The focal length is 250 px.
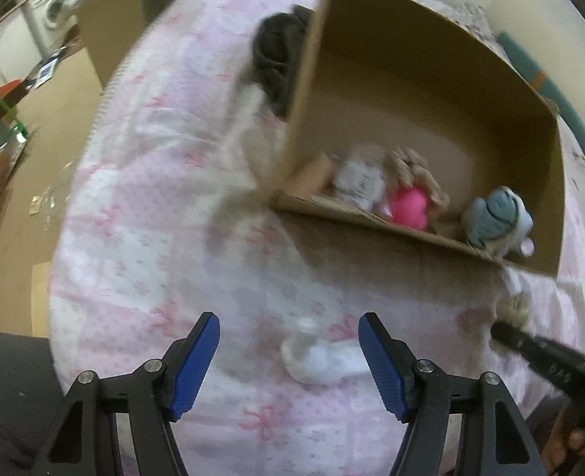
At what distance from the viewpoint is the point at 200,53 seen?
0.22 meters

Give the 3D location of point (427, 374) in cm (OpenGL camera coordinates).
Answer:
(4.2, -4.2, -6.0)

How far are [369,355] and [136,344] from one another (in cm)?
14.4

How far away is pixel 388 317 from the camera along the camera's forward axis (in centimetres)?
17.4

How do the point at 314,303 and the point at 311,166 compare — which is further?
the point at 311,166

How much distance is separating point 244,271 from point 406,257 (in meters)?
0.13

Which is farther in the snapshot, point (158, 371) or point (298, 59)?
point (298, 59)

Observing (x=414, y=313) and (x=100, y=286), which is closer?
(x=100, y=286)

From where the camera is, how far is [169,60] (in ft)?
0.68

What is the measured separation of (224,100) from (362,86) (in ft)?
0.46

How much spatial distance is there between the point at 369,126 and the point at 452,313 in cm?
18.7

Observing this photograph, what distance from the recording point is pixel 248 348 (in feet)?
0.49

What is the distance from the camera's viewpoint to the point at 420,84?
209 millimetres

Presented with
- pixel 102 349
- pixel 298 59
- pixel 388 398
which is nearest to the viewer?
pixel 388 398

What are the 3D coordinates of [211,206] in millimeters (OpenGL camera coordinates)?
(-56, 23, -168)

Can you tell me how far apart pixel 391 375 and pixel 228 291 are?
118mm

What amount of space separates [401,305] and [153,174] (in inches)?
8.58

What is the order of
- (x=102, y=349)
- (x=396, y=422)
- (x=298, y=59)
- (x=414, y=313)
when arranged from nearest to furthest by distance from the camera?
(x=102, y=349) → (x=396, y=422) → (x=414, y=313) → (x=298, y=59)

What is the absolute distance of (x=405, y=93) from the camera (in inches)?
8.33

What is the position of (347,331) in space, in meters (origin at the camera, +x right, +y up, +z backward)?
(0.039, -0.066, -0.166)

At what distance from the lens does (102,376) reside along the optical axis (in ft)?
0.35

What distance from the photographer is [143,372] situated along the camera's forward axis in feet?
0.20

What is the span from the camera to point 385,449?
12.6 cm
